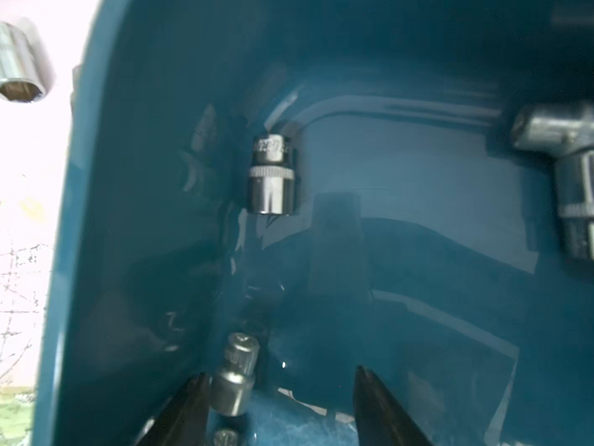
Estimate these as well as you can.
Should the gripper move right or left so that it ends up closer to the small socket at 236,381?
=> Left.
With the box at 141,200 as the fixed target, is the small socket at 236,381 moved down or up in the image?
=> Up.
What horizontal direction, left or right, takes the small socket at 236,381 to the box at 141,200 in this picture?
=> Left.
